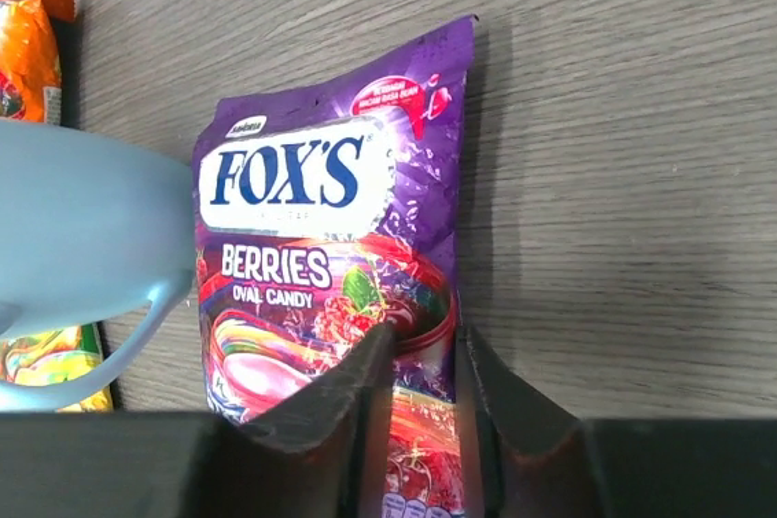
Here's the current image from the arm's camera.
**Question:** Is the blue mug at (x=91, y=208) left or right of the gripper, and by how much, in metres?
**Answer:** left 0.123 metres

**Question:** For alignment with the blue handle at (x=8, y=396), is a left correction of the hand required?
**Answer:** yes

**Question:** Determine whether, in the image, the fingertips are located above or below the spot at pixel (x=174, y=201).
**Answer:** below

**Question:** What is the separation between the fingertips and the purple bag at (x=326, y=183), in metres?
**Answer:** 0.053 metres

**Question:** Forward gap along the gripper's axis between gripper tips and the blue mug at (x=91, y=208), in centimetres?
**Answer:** 6.2 centimetres

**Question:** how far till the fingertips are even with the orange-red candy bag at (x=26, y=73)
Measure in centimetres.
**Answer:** 17.0 centimetres

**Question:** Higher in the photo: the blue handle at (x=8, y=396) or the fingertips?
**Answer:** the fingertips

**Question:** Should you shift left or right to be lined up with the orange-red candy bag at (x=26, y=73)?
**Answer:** left

